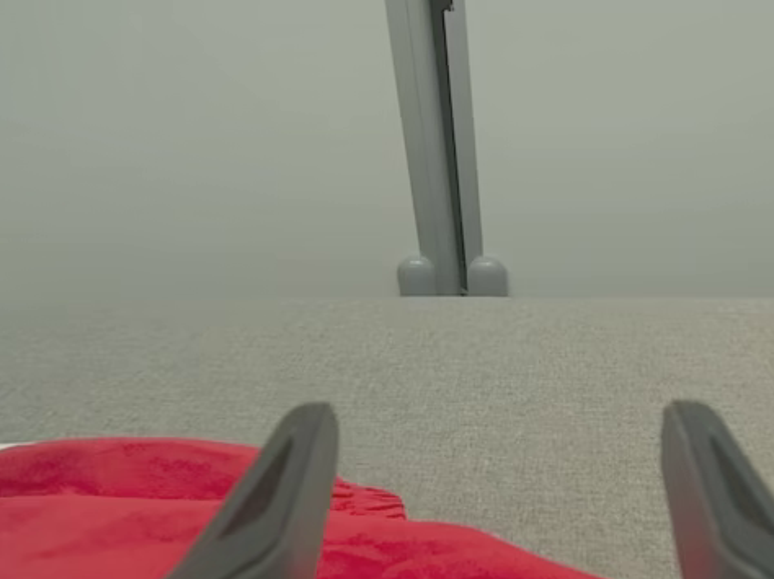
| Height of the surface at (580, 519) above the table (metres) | 0.000 |
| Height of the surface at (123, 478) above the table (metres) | 0.035 |
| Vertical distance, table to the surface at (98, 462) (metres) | 0.039 |
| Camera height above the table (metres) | 0.213 |
